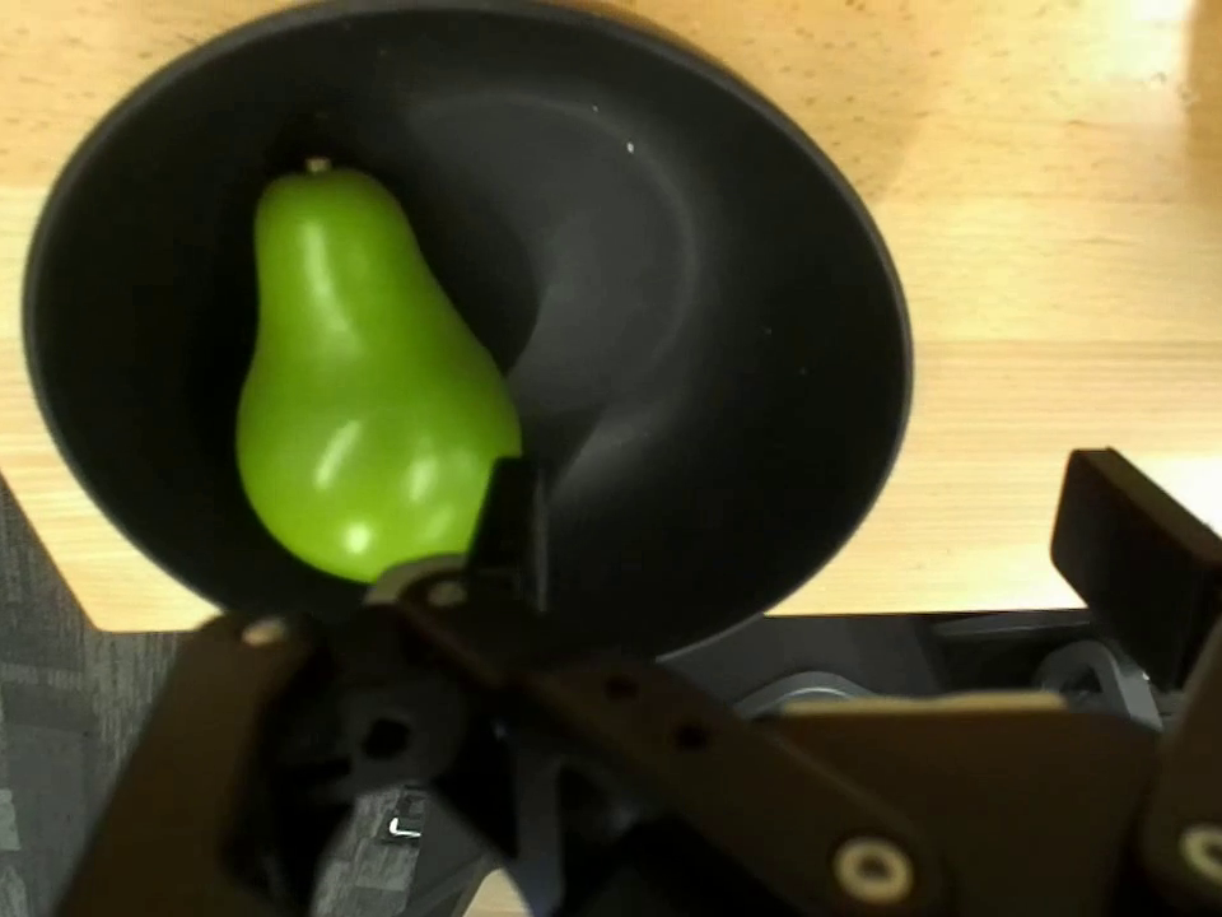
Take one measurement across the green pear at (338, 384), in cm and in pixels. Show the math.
Actual size ≈ 5.5 cm
Edge pixels: (236, 447), (458, 312)
Size in the image = sqrt((458 - 236)^2 + (447 - 312)^2) = 260 px
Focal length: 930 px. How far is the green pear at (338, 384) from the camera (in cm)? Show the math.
Distance from the camera = focal length * actual size / size in the image = 930 * 5.5 / 260 = 19.7 cm
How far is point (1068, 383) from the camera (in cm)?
24.2
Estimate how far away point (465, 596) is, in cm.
11.1
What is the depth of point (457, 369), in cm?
20.2
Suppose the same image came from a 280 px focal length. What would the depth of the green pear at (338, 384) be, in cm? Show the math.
Distance from the camera = focal length * actual size / size in the image = 280 * 5.5 / 260 = 5.9 cm
